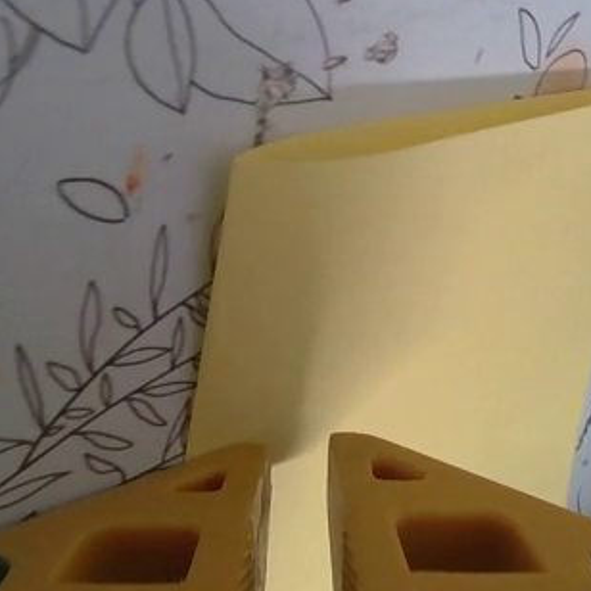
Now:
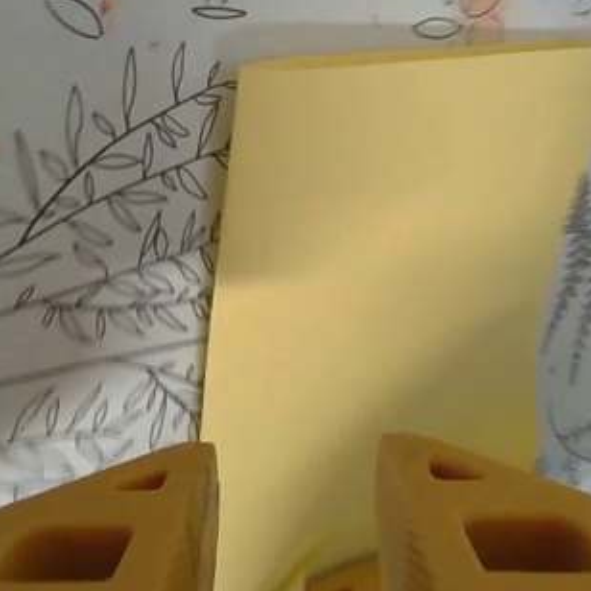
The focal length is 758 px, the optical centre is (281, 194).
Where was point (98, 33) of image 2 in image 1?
[123, 215]
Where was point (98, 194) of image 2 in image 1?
[117, 396]
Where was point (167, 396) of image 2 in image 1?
hidden
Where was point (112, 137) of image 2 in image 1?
[136, 330]
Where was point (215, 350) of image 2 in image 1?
hidden
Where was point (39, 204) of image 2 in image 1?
[44, 422]
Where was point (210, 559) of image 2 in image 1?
on the gripper
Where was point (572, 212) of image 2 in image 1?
out of view
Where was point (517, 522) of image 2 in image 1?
on the gripper
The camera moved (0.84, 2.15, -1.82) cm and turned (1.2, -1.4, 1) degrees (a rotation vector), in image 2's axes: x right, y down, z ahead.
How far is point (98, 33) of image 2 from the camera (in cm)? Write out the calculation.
Match in image 1: (123, 215)
Lens distortion: small
Corrected for the turn = (123, 215) rotated by (-1.2, 1.4, -1) degrees = (143, 233)
Disparity in y = 233 - 33 = 200 px
Pixels from centre = 233 - 194 = 39 px
Depth = (focal length * move down - pixels from centre * move ahead) / disparity = (758 * 2.15 - 39 * (-1.82)) / 200 = (1629.7 - (-70.98)) / 200 = 1700.68 / 200 = 8.5 cm
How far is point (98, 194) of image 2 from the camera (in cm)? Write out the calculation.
Match in image 1: (117, 396)
Lens distortion: small
Corrected for the turn = (117, 396) rotated by (-1.2, 1.4, -1) degrees = (139, 415)
Disparity in y = 415 - 194 = 221 px
Pixels from centre = 415 - 194 = 221 px
Depth = (focal length * move down - pixels from centre * move ahead) / disparity = (758 * 2.15 - 221 * (-1.82)) / 221 = (1629.7 - (-402.22)) / 221 = 2031.92 / 221 = 9.2 cm
